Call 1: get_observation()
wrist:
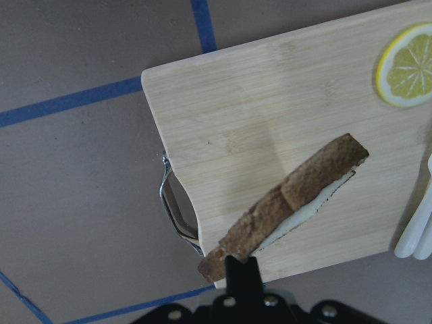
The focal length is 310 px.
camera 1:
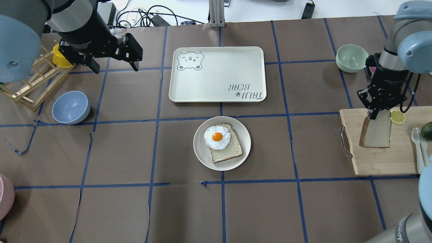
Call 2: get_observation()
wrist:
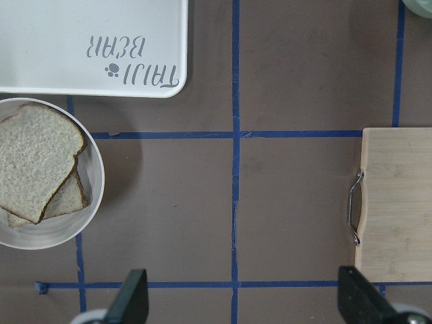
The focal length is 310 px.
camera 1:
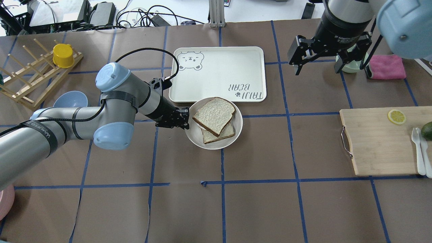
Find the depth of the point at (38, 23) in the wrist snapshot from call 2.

0.444 m

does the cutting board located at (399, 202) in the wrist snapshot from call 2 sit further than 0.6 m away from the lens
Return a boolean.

false

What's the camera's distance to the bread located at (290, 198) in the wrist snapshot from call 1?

0.143 m

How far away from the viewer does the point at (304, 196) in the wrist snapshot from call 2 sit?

0.481 m

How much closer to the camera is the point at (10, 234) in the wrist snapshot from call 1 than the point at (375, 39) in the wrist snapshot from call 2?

0.181 m

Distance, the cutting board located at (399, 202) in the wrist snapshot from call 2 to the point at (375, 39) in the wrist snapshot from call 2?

0.241 m

